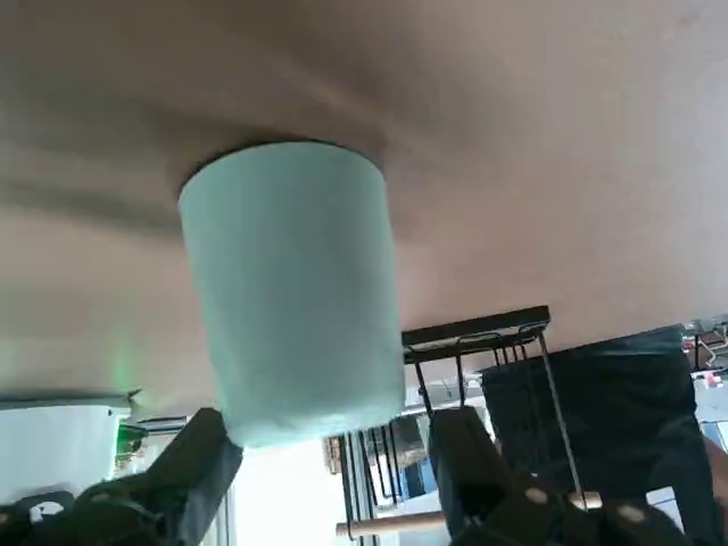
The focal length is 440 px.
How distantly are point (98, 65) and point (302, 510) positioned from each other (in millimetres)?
2940

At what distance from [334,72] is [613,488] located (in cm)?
79.2

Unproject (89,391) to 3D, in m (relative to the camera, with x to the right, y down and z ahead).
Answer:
(-0.301, 0.124, 0.473)

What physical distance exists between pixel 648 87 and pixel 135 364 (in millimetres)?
407

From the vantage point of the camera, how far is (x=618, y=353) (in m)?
0.722

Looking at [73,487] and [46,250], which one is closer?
[46,250]

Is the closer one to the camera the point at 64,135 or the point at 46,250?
the point at 64,135

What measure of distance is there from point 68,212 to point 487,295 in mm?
271

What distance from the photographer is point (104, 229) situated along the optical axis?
0.544ft

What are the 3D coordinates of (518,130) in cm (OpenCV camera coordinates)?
(5.0, -4.9, 14.6)

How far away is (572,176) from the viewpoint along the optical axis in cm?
18.2

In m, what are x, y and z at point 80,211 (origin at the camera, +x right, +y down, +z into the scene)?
(-0.101, -0.023, 0.153)

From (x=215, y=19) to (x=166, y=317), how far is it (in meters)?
0.220

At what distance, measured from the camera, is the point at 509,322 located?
1.301ft

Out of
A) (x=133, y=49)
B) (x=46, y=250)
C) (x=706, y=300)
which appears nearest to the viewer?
(x=133, y=49)

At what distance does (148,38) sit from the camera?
9.5cm

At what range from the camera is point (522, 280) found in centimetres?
31.4

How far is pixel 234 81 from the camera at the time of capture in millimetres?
110

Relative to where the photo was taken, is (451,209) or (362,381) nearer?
(362,381)

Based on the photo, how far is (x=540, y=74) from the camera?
12.3cm

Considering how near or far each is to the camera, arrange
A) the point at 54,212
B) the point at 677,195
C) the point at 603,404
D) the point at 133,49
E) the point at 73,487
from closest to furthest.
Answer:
1. the point at 133,49
2. the point at 54,212
3. the point at 677,195
4. the point at 73,487
5. the point at 603,404

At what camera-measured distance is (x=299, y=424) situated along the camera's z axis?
0.107 m

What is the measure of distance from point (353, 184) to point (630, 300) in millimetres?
402
